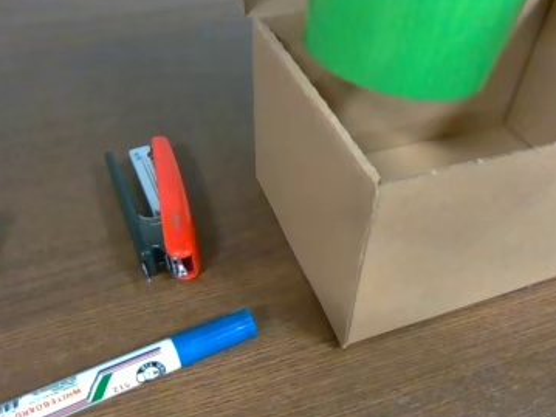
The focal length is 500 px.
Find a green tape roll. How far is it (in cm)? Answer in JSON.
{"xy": [412, 44], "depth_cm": 18.6}
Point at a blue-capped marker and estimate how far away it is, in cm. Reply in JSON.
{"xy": [106, 380], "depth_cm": 21.4}
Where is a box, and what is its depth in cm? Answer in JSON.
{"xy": [446, 202], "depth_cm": 17.7}
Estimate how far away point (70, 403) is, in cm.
20.9
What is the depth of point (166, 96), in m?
0.373
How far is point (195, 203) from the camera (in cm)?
30.3
